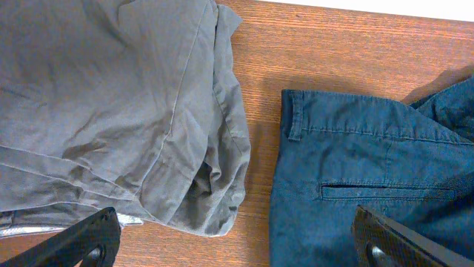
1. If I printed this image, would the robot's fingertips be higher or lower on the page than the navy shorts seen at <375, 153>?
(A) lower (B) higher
A
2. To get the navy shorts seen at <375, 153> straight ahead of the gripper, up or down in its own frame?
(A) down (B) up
A
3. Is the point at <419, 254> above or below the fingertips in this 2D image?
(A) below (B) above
A
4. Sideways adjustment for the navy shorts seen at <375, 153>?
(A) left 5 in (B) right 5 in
B
